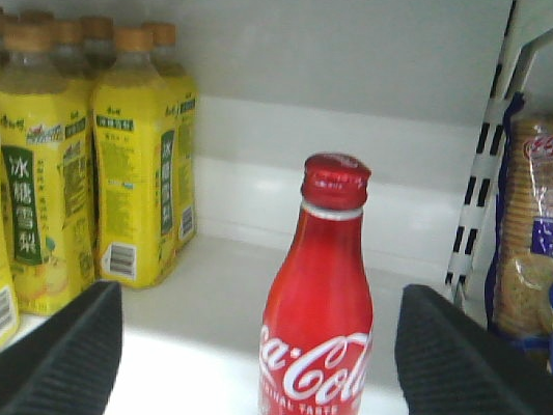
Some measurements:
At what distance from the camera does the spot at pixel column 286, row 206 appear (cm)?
52.2 cm
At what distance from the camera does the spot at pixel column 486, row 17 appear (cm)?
41.5 cm
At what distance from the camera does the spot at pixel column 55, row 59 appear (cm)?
39.6 cm
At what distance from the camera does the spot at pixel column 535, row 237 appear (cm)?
38.1 cm
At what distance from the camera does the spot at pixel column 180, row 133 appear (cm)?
47.2 cm
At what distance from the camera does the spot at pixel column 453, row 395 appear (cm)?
9.4 cm
